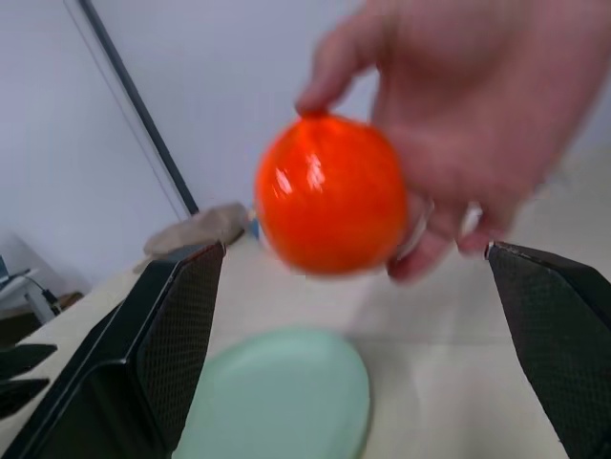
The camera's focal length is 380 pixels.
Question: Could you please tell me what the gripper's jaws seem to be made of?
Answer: Black plastic or rubber

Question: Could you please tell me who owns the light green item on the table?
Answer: I'm sorry, but the photo can't tell me who owns it.

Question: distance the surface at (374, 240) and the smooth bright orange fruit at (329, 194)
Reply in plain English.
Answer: Around 0.024 m.

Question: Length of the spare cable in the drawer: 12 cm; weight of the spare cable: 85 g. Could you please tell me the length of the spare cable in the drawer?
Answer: The spare cable in the drawer is 12 cm long.

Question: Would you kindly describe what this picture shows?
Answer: A hand holds a shiny, round, orange-red object above a pale surface with a light green plate-like item on it, seen between two black gripper jaws.

